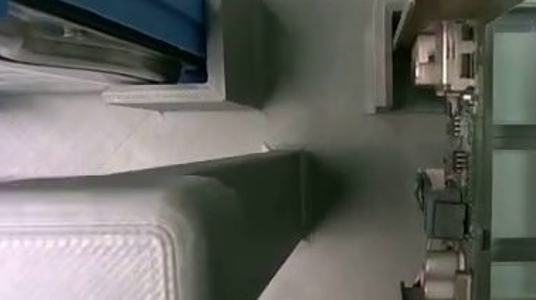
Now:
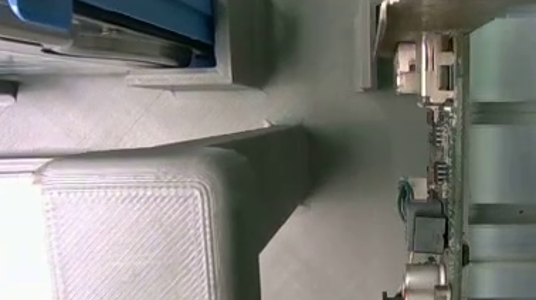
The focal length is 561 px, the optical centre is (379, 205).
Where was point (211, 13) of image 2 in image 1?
[203, 21]
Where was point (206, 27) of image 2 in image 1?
[196, 37]
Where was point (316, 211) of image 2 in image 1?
[322, 246]
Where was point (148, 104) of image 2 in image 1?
[133, 126]
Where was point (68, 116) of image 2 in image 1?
[44, 140]
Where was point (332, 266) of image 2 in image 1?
out of view
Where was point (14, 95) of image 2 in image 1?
out of view
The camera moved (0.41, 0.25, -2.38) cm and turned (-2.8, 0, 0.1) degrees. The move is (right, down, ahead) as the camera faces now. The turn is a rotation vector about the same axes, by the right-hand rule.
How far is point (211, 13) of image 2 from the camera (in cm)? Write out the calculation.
Same point in image 1: (203, 21)
Lens distortion: small
Corrected for the turn = (203, 21) rotated by (2.8, 0, -0.1) degrees = (200, -10)
Disparity in y = -10 − 13 = -23 px
Pixels from centre = -10 − 205 = -215 px
Depth = (focal length × move down − pixels from centre × move ahead) / disparity = (561 × 0.25 − (-215) × (-2.38)) / (-23) = (140.25 − 511.7) / (-23) = -371.45 / (-23) = 16.1 cm
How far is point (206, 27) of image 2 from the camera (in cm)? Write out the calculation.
Same point in image 1: (196, 37)
Lens distortion: small
Corrected for the turn = (196, 37) rotated by (2.8, 0, -0.1) degrees = (193, 7)
Disparity in y = 7 − 27 = -20 px
Pixels from centre = 7 − 205 = -198 px
Depth = (focal length × move down − pixels from centre × move ahead) / disparity = (561 × 0.25 − (-198) × (-2.38)) / (-20) = (140.25 − 471.24) / (-20) = -330.99 / (-20) = 16.5 cm
